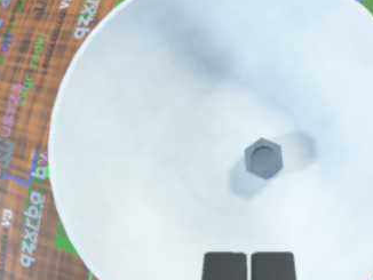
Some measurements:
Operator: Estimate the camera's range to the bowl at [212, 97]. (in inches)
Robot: It's 8.4 inches away.
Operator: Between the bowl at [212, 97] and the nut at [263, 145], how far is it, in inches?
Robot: Just about 1.7 inches.
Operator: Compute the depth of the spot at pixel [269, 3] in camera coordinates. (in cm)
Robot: 18.9 centimeters or so.
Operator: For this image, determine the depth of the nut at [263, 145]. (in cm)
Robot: 19.3 centimeters from the camera.
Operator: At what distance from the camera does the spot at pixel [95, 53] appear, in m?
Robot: Maybe 0.193 meters.
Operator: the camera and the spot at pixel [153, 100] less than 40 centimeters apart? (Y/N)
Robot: Y
